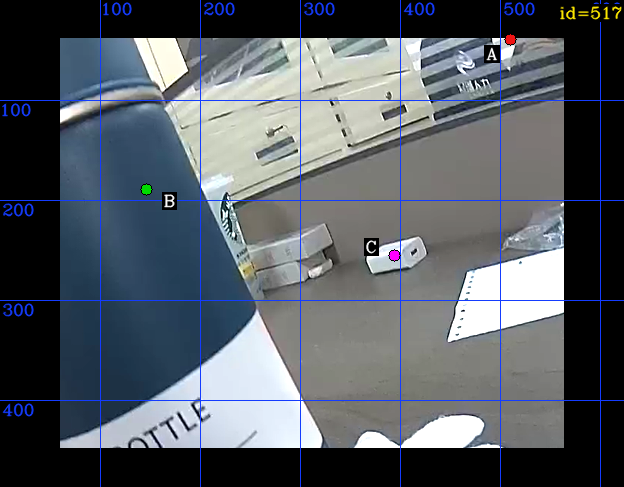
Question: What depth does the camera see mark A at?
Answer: 50.2 centimetres.

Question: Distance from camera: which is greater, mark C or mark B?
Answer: Mark C.

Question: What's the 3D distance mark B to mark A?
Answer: 48.7 centimetres.

